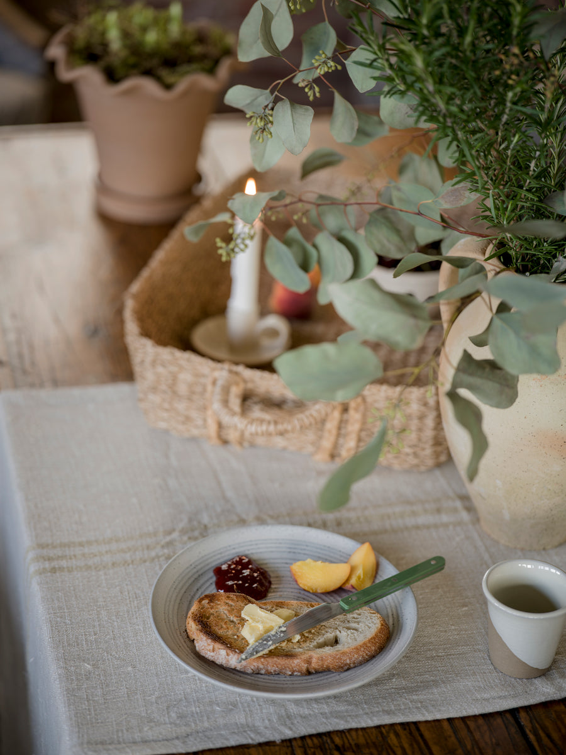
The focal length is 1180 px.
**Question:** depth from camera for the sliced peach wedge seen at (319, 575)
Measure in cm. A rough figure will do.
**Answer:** about 99 centimetres

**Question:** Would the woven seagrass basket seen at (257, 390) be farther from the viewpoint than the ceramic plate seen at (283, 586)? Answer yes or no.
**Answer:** yes

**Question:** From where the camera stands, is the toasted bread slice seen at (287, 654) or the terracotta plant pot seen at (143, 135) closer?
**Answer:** the toasted bread slice

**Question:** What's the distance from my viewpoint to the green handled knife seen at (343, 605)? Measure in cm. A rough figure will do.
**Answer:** about 93 centimetres

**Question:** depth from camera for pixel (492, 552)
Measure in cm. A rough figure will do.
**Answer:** about 107 centimetres

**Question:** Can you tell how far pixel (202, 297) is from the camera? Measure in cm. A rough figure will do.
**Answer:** about 143 centimetres

